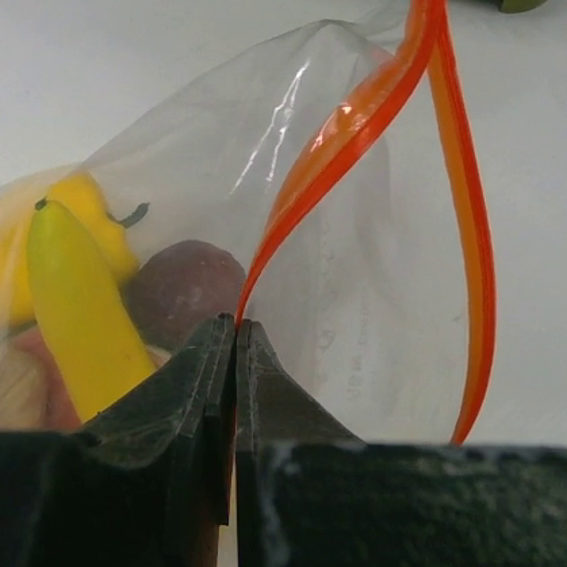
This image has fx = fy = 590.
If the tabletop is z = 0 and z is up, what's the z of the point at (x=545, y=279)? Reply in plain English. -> It's 0.0 cm up.
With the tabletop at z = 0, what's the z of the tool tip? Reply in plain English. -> I'd estimate 17.2 cm.
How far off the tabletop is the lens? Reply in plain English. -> It's 31.7 cm up.
